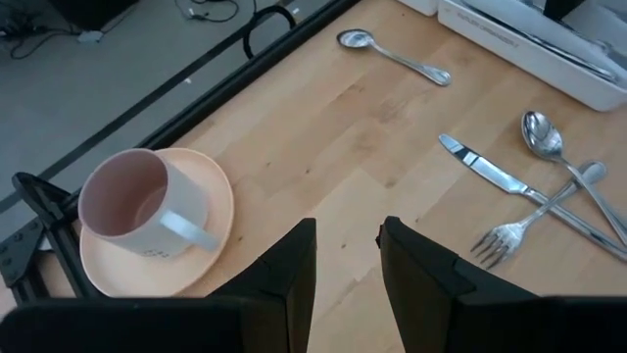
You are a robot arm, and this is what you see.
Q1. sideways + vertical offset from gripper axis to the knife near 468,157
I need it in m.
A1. The gripper should go 0.165 m right and 0.045 m down.

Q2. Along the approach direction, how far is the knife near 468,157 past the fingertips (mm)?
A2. Looks like 255 mm.

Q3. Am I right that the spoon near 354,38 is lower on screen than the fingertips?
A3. No.

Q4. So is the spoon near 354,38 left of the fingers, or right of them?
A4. The spoon near 354,38? right.

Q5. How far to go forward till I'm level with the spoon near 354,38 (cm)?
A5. 40.8 cm in the pointing direction.

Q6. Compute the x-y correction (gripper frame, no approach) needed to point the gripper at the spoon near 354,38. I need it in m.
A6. It's 0.044 m right and 0.091 m up.

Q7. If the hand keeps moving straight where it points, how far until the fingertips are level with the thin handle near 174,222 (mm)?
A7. Estimated 160 mm.

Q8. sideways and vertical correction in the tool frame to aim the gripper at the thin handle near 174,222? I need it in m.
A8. Shift 0.139 m left and 0.079 m down.

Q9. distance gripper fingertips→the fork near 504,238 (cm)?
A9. About 27.9 cm from the fork near 504,238.

